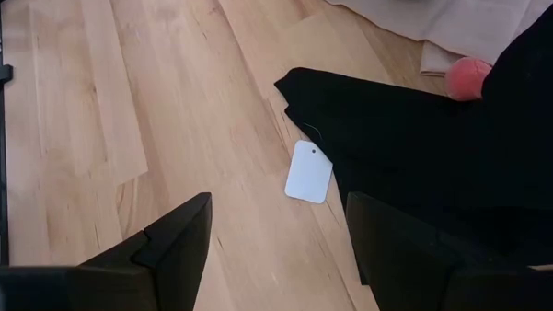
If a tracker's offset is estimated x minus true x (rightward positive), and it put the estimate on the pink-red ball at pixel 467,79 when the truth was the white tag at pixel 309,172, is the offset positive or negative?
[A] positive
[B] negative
[A] positive
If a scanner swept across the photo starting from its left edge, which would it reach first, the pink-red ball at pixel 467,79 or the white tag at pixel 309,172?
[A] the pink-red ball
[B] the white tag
[B] the white tag
